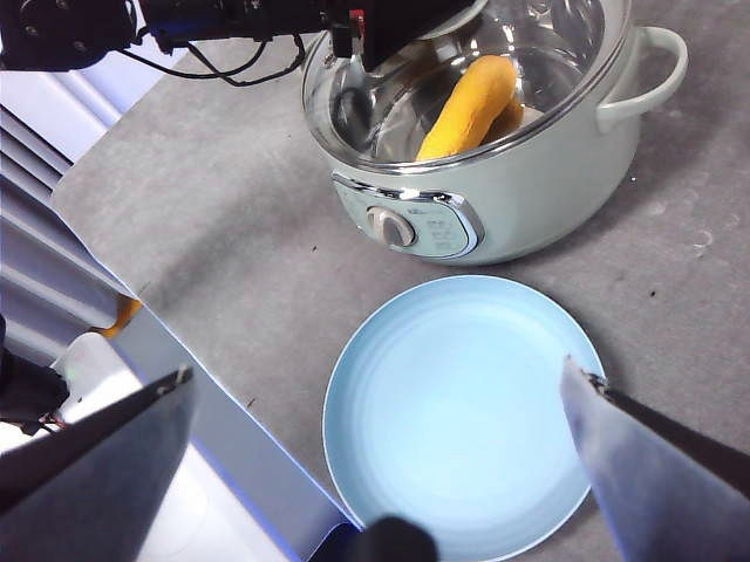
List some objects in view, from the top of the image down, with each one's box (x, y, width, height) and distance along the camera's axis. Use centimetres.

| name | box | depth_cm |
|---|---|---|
| electric cooking pot | [302, 0, 386, 265] | 32.6 |
| yellow toy vegetable | [416, 55, 101, 105] | 42.2 |
| light blue plate | [323, 276, 281, 286] | 38.3 |

